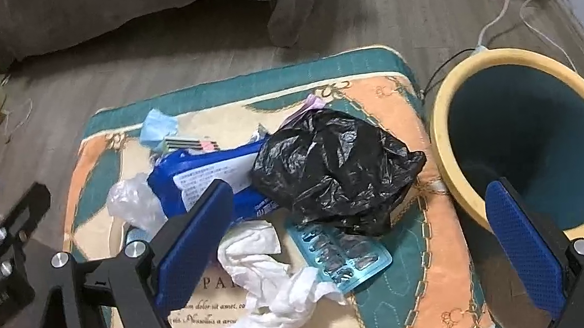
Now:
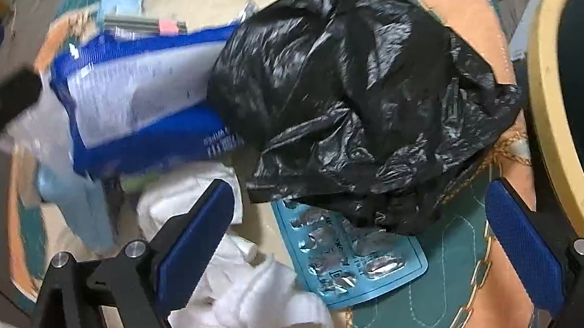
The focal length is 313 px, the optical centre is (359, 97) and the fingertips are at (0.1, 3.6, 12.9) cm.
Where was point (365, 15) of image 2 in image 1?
[332, 129]
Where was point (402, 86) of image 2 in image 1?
[357, 163]
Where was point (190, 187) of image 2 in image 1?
[249, 234]
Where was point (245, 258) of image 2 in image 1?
[286, 271]
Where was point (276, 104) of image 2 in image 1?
[293, 182]
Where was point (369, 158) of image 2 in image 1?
[346, 199]
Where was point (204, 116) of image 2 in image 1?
[252, 194]
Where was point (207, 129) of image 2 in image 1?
[255, 201]
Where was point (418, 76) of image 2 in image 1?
[364, 156]
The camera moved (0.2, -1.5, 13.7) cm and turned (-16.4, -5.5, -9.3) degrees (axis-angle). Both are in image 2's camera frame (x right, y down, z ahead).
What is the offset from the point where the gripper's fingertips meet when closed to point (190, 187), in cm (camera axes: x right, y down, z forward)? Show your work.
In image 1: (249, 234)
Lens distortion: noticeable, but triangulation still works here
With the camera's turn undone = (249, 234) rotated by (16.4, 5.5, 9.3) degrees = (276, 120)
Parallax in x = 276 − 190 = 86 px
Pixels from centre = 276 − 359 = -83 px
Depth = (focal length × move right − pixels from centre × move ahead) ÷ parallax = (313 × 0.2 − (-83) × 13.7) ÷ 86 = (62.6 − (-1137.1)) ÷ 86 = 1199.7 ÷ 86 = 14.0 cm
Right of the camera ≈ -8.7 cm
Down from the camera ≈ 4.6 cm
Offset = (right, down, depth) − fingertips = (-8.7, 4.6, 14.0) − (0.1, 3.6, 12.9) = (-8.8, 1.0, 1.1) cm
Between the fingers? no
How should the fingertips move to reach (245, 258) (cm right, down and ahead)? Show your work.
In image 1: (286, 271)
Lens distortion: too large to triangulate
Depth ≈ 14.0 cm
Right of the camera ≈ -6.0 cm
Down from the camera ≈ 8.4 cm
Offset = (right, down, depth) − fingertips = (-6.0, 8.4, 14.0) − (0.1, 3.6, 12.9) = (-6.1, 4.8, 1.1) cm
Between the fingers? no
